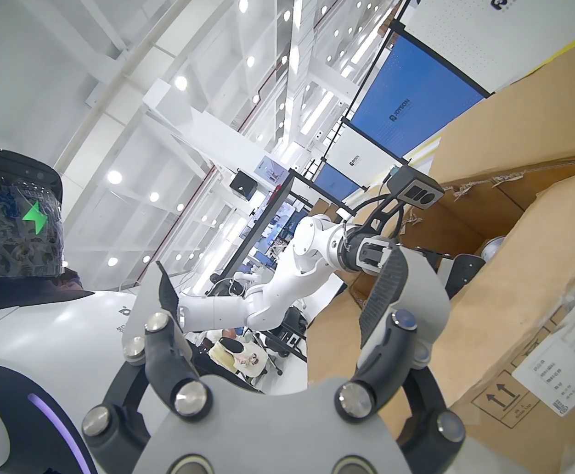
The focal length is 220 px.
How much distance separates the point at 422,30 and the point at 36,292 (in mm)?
2589

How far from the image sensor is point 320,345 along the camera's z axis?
0.36 metres

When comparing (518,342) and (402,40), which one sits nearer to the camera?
(518,342)

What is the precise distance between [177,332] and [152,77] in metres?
4.41

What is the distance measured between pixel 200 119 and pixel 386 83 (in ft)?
10.28

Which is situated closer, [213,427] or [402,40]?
[213,427]

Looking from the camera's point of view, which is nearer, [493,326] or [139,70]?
[493,326]

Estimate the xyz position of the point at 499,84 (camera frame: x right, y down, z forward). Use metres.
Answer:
(1.735, -1.249, 1.685)

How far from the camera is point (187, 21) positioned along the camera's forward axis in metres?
3.10

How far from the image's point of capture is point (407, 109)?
2355 millimetres

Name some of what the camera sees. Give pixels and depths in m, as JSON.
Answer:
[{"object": "box", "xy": [501, 281], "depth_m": 0.179}]

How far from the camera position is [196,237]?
20.072 ft

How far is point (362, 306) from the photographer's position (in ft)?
1.20

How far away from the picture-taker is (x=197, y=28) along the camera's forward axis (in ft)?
10.21

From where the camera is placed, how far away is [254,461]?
48mm

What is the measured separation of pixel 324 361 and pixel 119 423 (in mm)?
300

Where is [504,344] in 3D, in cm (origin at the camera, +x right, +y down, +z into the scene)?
(15.5, 7.7, 14.9)

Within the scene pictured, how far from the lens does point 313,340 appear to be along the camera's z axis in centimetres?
38.7
